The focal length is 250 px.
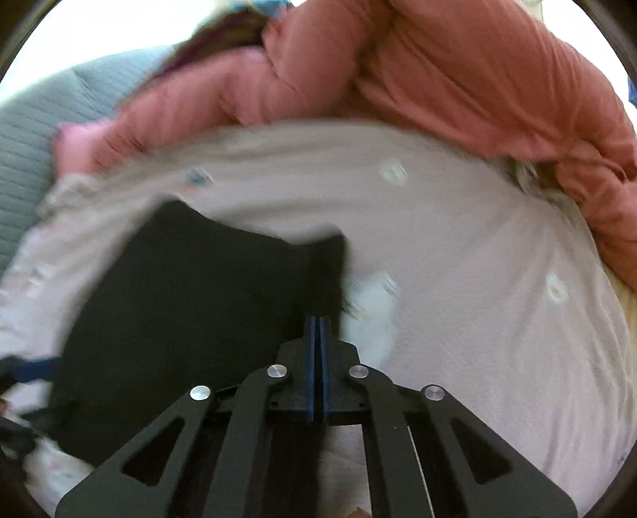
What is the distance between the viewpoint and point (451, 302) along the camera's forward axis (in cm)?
16.3

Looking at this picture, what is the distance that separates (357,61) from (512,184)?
317 millimetres

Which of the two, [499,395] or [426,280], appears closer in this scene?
[499,395]

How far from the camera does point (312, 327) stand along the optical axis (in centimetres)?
11.2

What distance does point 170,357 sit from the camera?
124mm

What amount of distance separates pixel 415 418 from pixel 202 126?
0.512 meters

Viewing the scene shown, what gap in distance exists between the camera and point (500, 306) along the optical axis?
0.496 feet

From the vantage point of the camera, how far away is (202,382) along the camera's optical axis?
117mm

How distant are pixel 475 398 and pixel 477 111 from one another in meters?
0.353

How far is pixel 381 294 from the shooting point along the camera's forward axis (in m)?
0.181

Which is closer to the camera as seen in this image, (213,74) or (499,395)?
(499,395)

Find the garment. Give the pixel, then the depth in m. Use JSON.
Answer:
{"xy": [191, 318], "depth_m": 0.139}

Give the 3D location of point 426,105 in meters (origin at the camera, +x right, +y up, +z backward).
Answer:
(0.173, 0.244, -0.296)

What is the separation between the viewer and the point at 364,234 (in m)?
0.224

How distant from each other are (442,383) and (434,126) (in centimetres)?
35.7

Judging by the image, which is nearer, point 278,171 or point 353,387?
point 353,387

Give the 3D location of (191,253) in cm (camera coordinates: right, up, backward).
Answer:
(-9.5, 0.7, -16.8)

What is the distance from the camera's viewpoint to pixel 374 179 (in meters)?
0.284
